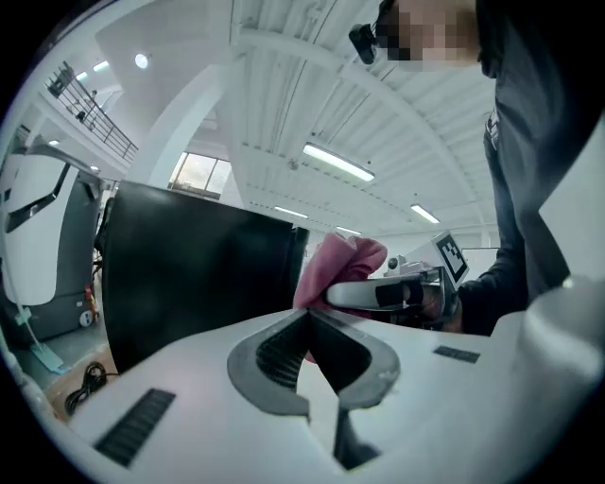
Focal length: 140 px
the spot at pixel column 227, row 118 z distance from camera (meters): 1.51
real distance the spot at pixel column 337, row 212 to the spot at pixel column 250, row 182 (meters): 3.03
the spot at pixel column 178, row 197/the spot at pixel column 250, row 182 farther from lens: spot at pixel column 250, row 182
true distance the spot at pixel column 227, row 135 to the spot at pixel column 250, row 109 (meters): 0.60
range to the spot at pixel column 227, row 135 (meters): 1.87
